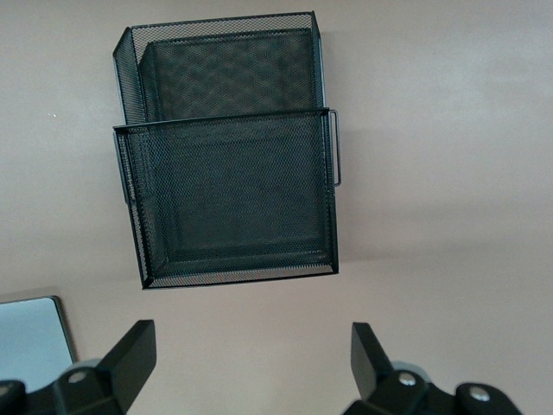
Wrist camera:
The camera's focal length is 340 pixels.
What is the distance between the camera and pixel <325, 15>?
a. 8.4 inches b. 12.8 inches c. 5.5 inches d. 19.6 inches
d
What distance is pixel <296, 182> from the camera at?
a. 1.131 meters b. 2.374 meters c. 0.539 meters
c
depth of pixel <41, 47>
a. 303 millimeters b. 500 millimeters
b
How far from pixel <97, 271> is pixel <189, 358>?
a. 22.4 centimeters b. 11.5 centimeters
a
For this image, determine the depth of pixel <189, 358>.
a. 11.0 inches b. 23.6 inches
b
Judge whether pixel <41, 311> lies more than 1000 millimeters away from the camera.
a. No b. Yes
a
